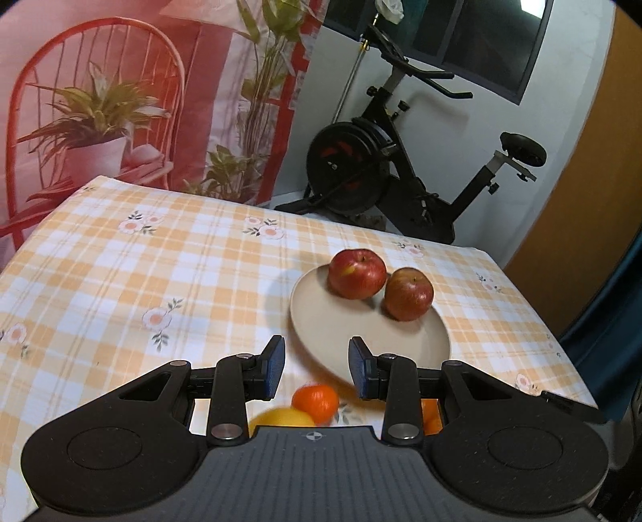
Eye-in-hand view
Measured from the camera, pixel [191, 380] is 9.2 cm away.
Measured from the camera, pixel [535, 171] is 106.1 cm away.
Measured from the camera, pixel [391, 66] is 133.3 cm away.
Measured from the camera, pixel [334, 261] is 36.0 cm away.
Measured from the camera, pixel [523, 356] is 38.4 cm away.
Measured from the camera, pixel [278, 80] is 79.3 cm away.
